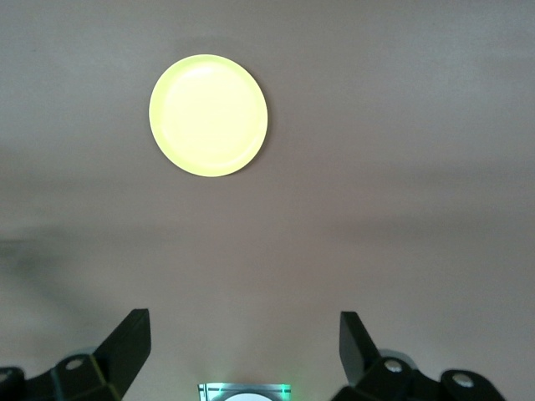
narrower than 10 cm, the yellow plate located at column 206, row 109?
Nope.
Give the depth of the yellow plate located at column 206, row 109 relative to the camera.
The depth is 51 cm.
